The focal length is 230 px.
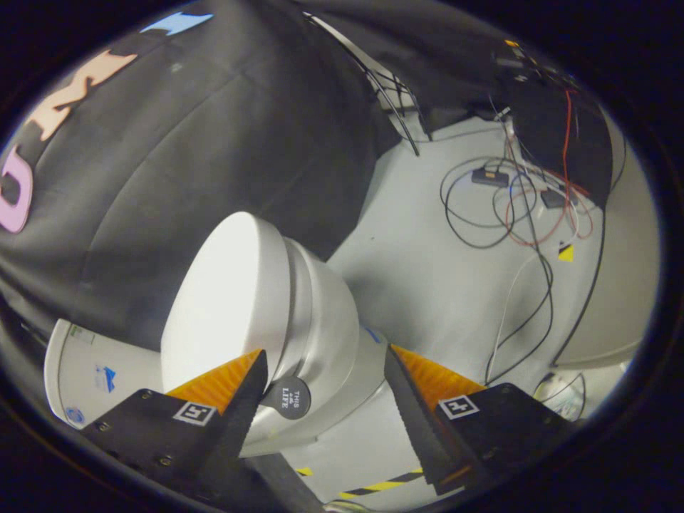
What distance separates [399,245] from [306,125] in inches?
20.28

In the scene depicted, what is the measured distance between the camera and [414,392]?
0.086 m

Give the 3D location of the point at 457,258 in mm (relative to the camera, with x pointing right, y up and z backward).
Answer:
(305, -5, -568)

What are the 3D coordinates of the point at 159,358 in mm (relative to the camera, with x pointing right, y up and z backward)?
(-445, -285, -387)

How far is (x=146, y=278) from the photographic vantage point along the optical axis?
0.537 meters

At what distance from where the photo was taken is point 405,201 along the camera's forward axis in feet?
2.603

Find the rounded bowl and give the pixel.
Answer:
[330, 328]

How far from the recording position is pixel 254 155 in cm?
55.8

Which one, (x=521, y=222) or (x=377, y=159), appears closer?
(x=521, y=222)

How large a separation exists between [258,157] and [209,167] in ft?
0.468

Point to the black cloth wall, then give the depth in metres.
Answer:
[205, 142], 0.464 metres

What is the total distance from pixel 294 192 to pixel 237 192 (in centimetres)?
18.0

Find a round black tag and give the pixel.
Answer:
[287, 397]

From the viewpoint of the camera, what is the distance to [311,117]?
589mm

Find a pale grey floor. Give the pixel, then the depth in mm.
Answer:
(433, 285), 577 mm

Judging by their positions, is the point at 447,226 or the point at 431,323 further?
the point at 447,226

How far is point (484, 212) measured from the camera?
573 mm

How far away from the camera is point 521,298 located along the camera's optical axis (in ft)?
1.326

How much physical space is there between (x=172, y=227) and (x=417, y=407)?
699 millimetres

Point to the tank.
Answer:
(77, 370)

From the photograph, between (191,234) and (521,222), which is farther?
(191,234)

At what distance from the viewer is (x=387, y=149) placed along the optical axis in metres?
0.988
